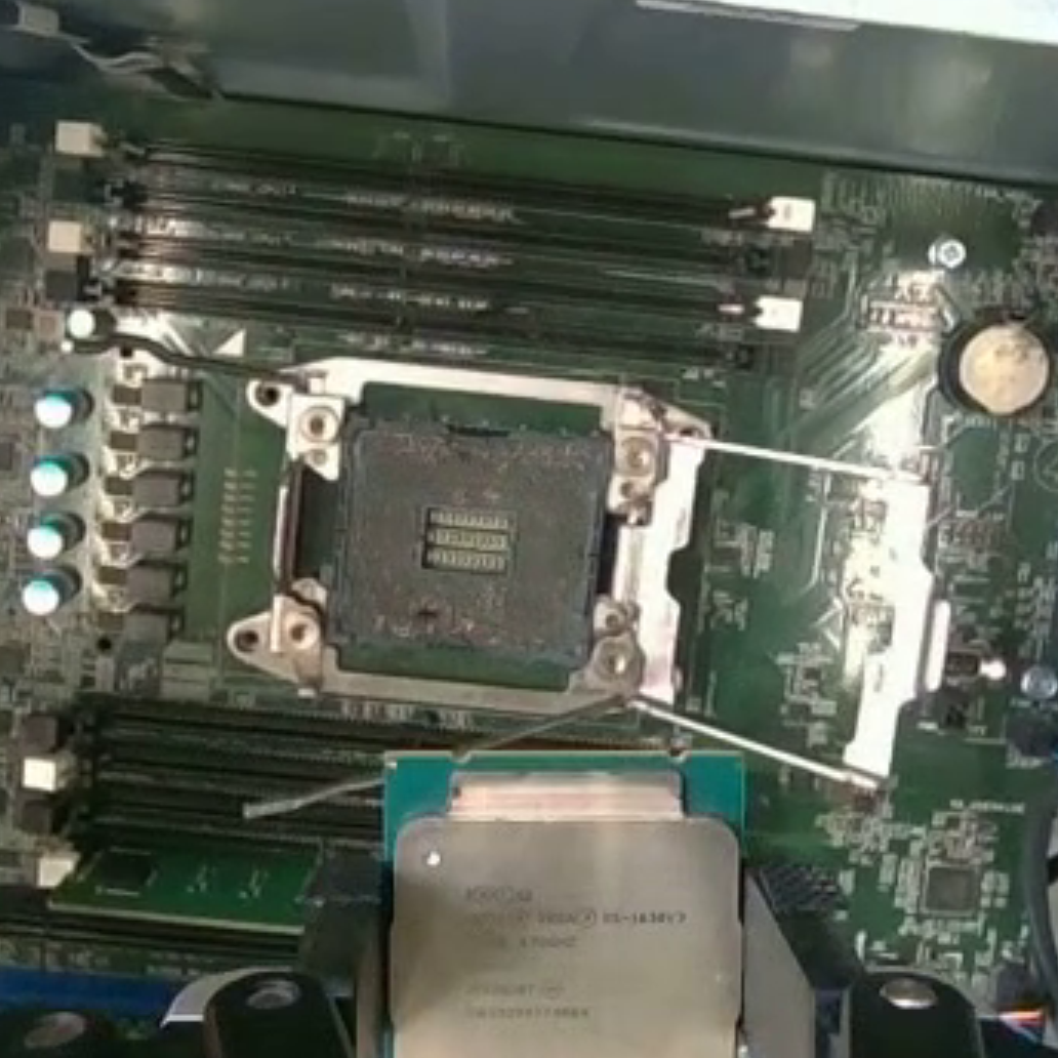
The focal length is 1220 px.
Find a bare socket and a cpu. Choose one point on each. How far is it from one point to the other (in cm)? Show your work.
Bare socket: pixel (447, 524), depth ≈ 27.2 cm
Cpu: pixel (567, 970), depth ≈ 15.0 cm
Difference across the image ≈ 5.0 cm
Depth difference = 27.2 − 15.0 = 12.2 cm
Straight-line distance = √(difference across the image² + depth difference²) = √(5.0² + 12.2²) = 13.2 cm
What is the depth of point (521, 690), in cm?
27.8
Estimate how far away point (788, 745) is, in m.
0.282
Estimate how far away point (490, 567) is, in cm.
27.4
